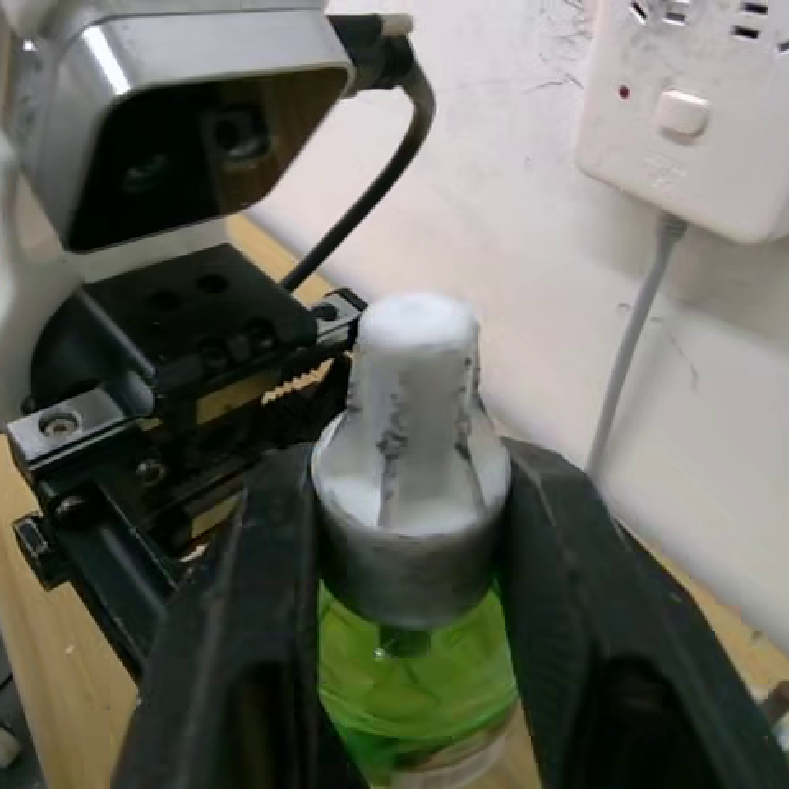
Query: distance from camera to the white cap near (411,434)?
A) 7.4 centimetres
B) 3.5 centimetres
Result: A)
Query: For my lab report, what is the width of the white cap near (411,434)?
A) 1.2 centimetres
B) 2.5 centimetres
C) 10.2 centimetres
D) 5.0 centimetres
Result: B)
